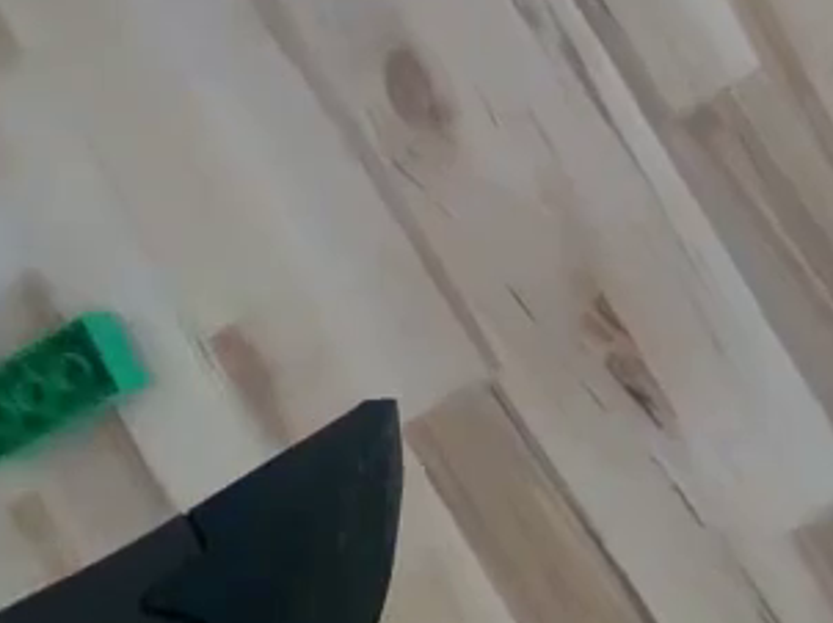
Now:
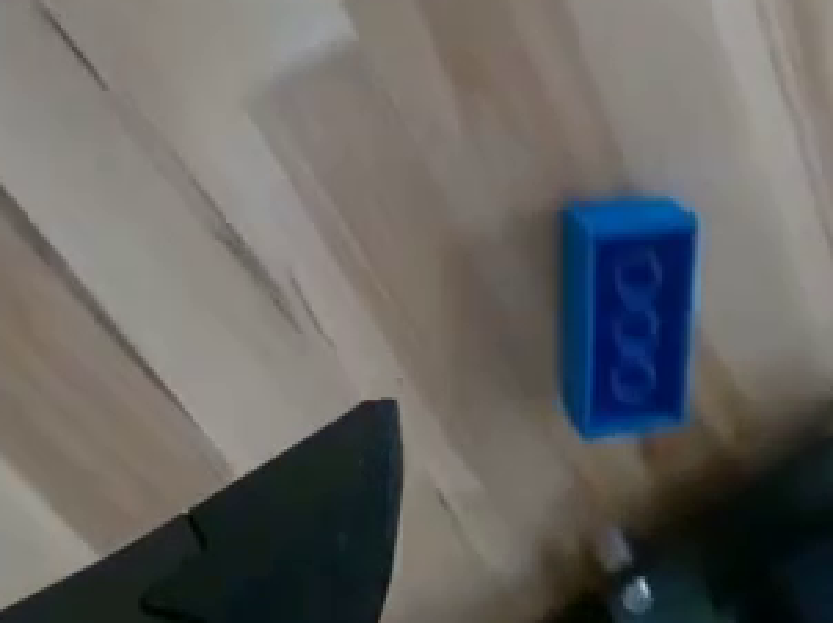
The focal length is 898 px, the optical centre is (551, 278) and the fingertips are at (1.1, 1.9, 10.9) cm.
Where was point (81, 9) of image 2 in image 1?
[697, 484]
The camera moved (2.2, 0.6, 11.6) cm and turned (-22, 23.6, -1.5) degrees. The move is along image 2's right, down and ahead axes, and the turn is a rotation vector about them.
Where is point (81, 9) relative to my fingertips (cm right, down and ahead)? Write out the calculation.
In image 1: (697, 484)
Lens distortion: small
With the camera's turn undone = (697, 484) rotated by (22, -23.6, 1.5) degrees = (316, 129)
Parallax in x = 316 - 81 = 235 px
Pixels from centre = 316 - 551 = -235 px
Depth = (focal length · move right - pixels from centre · move ahead) / parallax = (898 · 2.2 - (-235) · 11.6) / 235 = (1975.6 - (-2726)) / 235 = 4701.6 / 235 = 20.0 cm
Right of the camera ≈ -10.6 cm
Down from the camera ≈ -6.1 cm
Offset = (right, down, depth) - fingertips = (-10.6, -6.1, 20.0) - (1.1, 1.9, 10.9) = (-11.7, -8.0, 9.1) cm
If I closed now, would that point be between the fingertips? no
